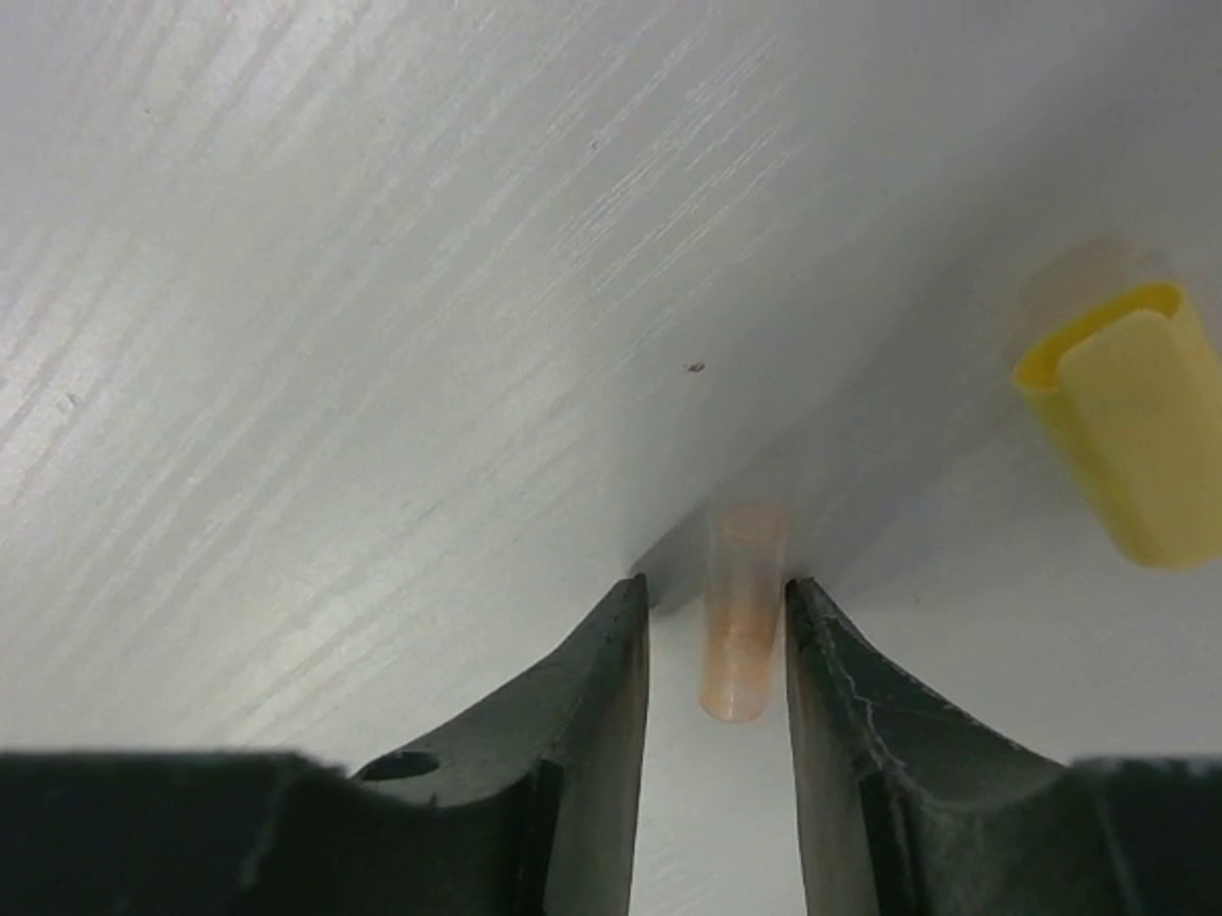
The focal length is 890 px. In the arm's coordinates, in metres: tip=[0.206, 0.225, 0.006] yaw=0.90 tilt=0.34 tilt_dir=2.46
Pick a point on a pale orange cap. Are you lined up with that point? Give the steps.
Pale orange cap: at (742, 611)
Spot straight below the gripper: (715, 592)
Error right in the picture ≈ 0.005 m
Error up in the picture ≈ -0.004 m
Picture right, in the arm's axes = (cos(yaw), sin(yaw)) = (cos(0.90), sin(0.90)) = (0.622, 0.783)
Picture up, in the arm's axes = (-sin(yaw), cos(yaw)) = (-0.783, 0.622)
Move = error right × picture right + error up × picture up = 0.005 × (0.622, 0.783) + (-0.004) × (-0.783, 0.622) = (0.006, 0.001) m
New position = tip + move = (0.206, 0.225) + (0.006, 0.001) = (0.212, 0.226) m
Distance to move = √(0.006² + 0.001²) = 0.006 m
Lined up (within 0.02 m)? 0.006 < 0.02, so yes
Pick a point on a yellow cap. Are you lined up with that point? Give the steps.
Yellow cap: at (1149, 422)
Spot straight below the gripper: (715, 592)
Error right in the picture ≈ 0.056 m
Error up in the picture ≈ 0.041 m
Picture right, in the arm's axes = (cos(yaw), sin(yaw)) = (cos(0.90), sin(0.90)) = (0.622, 0.783)
Picture up, in the arm's axes = (-sin(yaw), cos(yaw)) = (-0.783, 0.622)
Move = error right × picture right + error up × picture up = 0.056 × (0.622, 0.783) + 0.041 × (-0.783, 0.622) = (0.003, 0.069) m
New position = tip + move = (0.206, 0.225) + (0.003, 0.069) = (0.209, 0.294) m
Distance to move = √(0.003² + 0.069²) = 0.069 m
Lined up (within 0.02 m)? 0.069 ≥ 0.02, so no
